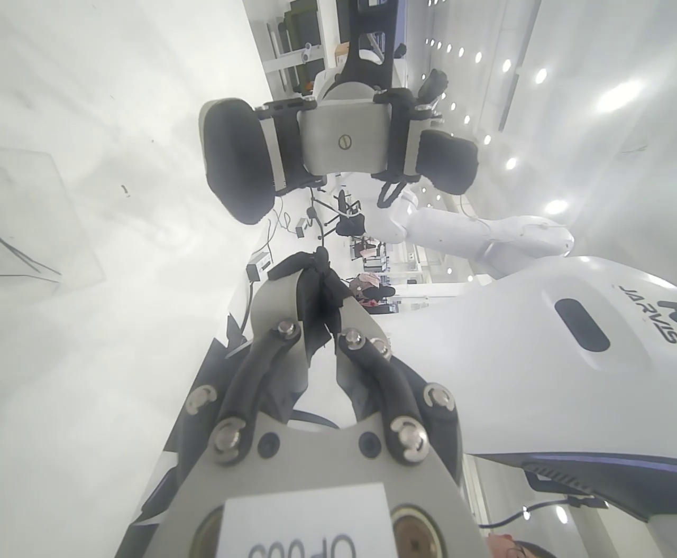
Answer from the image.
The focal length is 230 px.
Point (x=214, y=261) has a depth from the camera of 14.6 in.
Measured from the camera, the closer of point (x=290, y=212) and point (x=549, y=393) is point (x=549, y=393).
When point (x=299, y=206) and point (x=122, y=410) are compared by camera distance, the farther is point (x=299, y=206).
